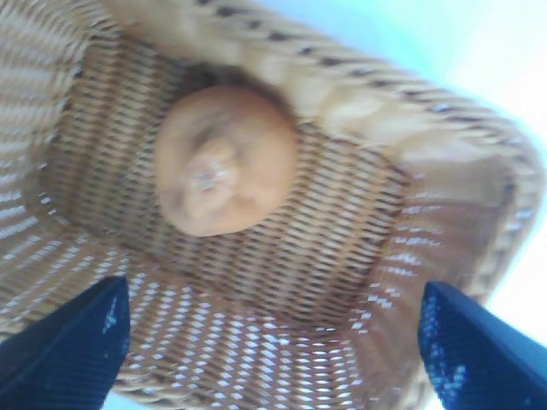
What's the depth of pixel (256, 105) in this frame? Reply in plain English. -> 227 millimetres from the camera.
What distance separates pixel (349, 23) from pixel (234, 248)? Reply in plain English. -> ~152 millimetres
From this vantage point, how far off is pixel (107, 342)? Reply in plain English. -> That's 105 millimetres.
